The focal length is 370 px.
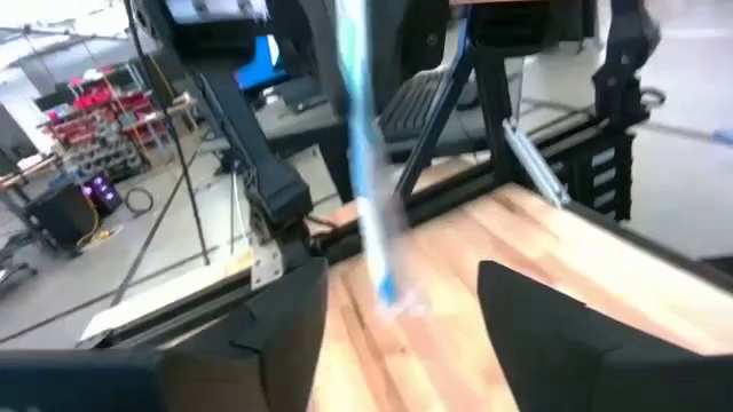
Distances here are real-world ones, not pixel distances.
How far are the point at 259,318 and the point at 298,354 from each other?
0.50 inches

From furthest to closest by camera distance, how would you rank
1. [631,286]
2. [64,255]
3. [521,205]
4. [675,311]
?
[64,255]
[521,205]
[631,286]
[675,311]

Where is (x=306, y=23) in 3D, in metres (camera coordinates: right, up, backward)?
(-0.027, 0.079, -0.157)

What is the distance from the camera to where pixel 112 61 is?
4454 millimetres

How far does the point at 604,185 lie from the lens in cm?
65.1

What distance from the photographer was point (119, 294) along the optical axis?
8.666 feet

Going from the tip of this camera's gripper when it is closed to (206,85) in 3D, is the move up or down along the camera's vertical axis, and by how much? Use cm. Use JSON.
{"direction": "up", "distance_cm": 16.8}

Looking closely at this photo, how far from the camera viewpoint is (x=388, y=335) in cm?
41.7

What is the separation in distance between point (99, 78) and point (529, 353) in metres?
5.691

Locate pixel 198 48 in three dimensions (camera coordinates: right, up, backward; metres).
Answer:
(-0.085, 0.080, -0.182)

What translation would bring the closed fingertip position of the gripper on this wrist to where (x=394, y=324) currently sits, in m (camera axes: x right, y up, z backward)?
(0.019, -0.114, -0.321)

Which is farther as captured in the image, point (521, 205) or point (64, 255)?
point (64, 255)

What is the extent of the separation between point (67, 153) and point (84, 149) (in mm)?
181

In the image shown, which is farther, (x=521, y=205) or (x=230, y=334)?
(x=521, y=205)

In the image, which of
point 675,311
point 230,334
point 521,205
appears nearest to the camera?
point 230,334

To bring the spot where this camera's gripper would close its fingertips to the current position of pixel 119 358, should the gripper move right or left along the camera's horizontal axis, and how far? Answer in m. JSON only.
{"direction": "left", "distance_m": 0.034}

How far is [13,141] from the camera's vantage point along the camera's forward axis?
409.4cm

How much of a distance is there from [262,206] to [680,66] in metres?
3.526

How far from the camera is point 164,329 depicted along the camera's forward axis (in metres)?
0.545

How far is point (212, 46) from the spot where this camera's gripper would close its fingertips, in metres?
0.153

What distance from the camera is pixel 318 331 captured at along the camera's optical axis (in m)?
0.091

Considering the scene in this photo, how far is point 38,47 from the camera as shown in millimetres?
4069

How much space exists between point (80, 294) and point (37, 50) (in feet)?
10.138

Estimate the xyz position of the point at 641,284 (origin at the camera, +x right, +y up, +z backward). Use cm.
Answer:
(27.3, -7.5, -36.8)

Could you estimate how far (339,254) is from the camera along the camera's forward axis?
572 mm

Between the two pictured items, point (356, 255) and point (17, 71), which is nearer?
point (356, 255)

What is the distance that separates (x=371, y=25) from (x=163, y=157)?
587.7 cm
